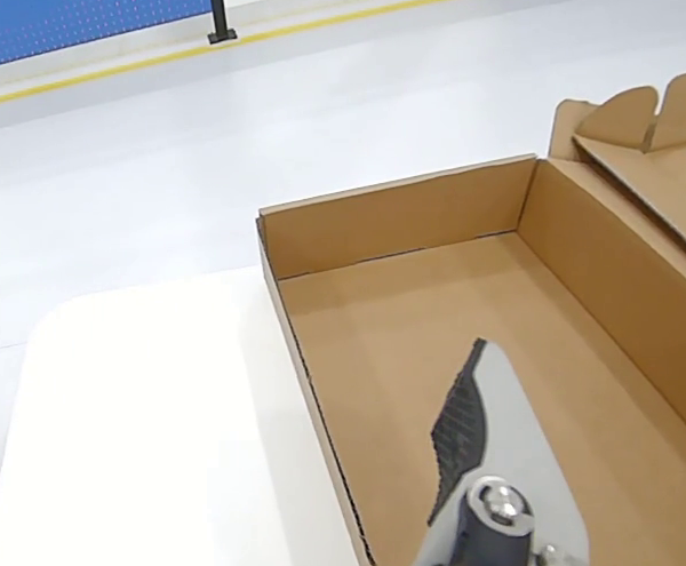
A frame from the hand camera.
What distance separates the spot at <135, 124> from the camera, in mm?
2055
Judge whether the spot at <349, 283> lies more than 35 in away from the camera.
no
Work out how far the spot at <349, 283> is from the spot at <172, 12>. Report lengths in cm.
251.8
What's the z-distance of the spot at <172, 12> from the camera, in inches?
97.6
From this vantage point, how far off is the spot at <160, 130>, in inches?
79.1
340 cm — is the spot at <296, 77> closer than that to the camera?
yes
